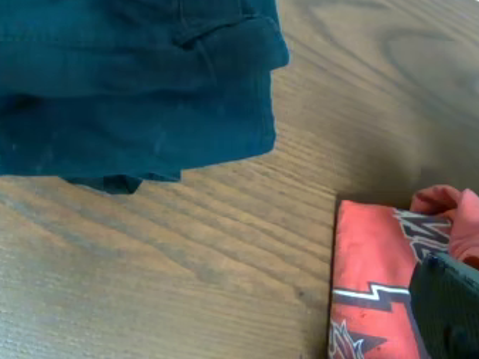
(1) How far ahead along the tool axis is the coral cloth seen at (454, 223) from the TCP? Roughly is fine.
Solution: 20 centimetres.
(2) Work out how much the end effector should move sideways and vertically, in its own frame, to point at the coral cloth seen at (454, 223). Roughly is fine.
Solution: Right: 19 centimetres and down: 15 centimetres.
